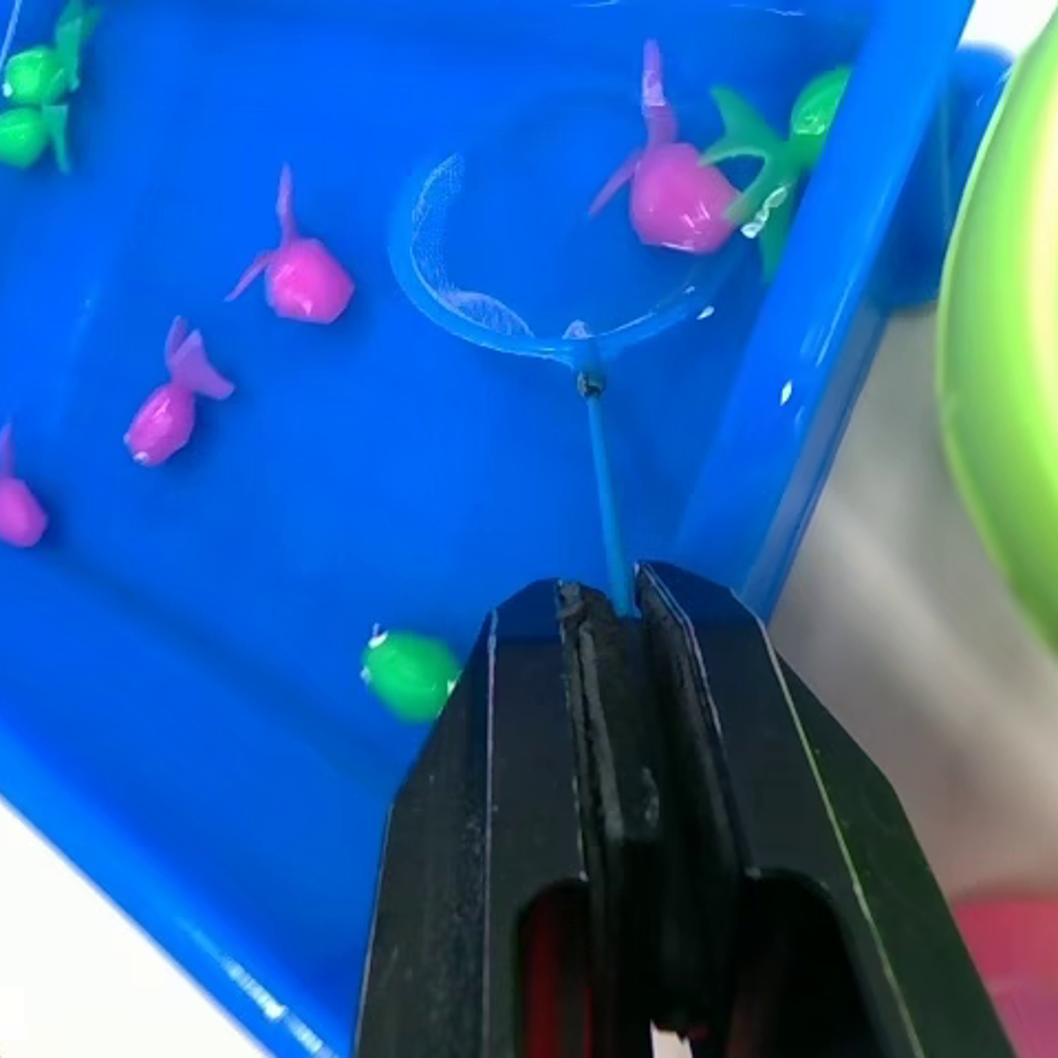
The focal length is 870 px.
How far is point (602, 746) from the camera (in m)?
0.07
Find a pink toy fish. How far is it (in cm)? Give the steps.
Position in the image: (164, 424)
Opposite edges: (157, 463), (204, 351)
Apparent size = √((204 - 157)² + (463 - 351)²) = 121 px
Actual size ≈ 3.2 cm
Depth = focal length × actual size / apparent size = 870 × 3.2 / 121 = 23.0 cm
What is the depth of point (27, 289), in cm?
26.3
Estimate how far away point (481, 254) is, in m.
0.19
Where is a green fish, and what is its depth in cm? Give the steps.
Position in the image: (408, 671)
Opposite edges: (389, 707), (424, 638)
Apparent size = √((424 - 389)² + (707 - 638)²) = 77 px
Actual size ≈ 1.6 cm
Depth = focal length × actual size / apparent size = 870 × 1.6 / 77 = 18.1 cm
